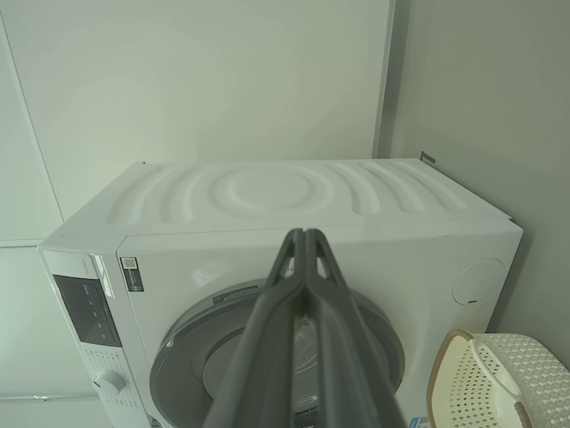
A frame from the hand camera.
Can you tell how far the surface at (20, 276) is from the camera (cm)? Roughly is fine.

Looks like 115 cm.

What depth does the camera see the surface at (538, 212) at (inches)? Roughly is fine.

It's about 20 in away.

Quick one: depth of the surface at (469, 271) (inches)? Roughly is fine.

Its depth is about 22 in.

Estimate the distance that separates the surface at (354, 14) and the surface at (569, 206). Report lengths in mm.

Around 822 mm.

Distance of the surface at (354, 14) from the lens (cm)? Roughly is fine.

The surface at (354, 14) sits about 98 cm away.

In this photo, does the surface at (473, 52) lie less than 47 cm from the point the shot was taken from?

No.

